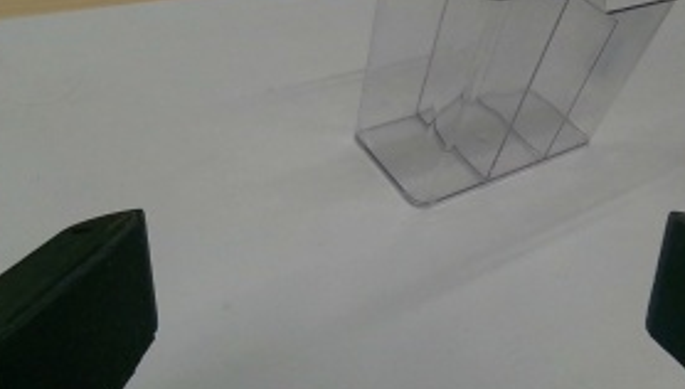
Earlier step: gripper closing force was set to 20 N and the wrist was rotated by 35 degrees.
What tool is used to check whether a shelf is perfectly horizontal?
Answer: A spirit level.
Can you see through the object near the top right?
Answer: Yes, it's transparent.
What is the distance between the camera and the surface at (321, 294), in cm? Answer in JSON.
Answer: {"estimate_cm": 20.9}
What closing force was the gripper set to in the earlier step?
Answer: 20 N
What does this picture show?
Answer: A clear plastic holder with dividers stands on a white surface, with two dark gripper fingers at the lower left and right edges.
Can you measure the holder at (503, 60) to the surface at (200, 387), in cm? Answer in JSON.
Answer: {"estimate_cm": 15.8}
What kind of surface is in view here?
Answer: A plain white surface, like a tabletop.
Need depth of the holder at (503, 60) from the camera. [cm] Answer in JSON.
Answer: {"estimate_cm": 19.9}
